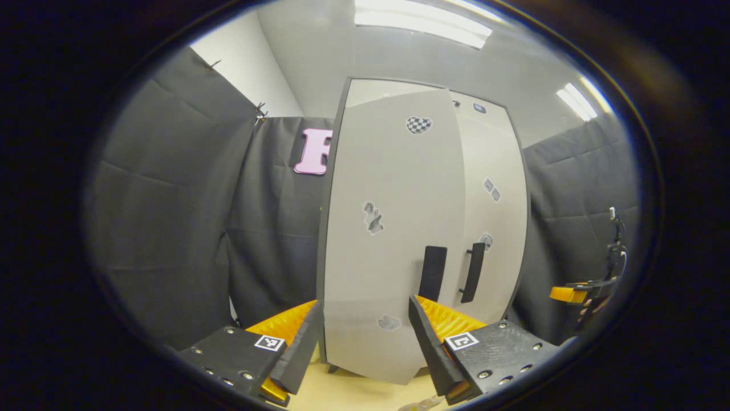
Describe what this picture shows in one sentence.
A fisheye view from a gripper shows a tall pale cabinet with dark handles and a few stickers, set among black curtains under ceiling lights.
Length of the straight line joining the tall pale cabinet at pixel (x=399, y=228) and the spot at pixel (x=284, y=106)? Give it in inches. Number only.
82.6
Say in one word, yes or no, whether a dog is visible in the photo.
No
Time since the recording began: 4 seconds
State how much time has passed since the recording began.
4 seconds
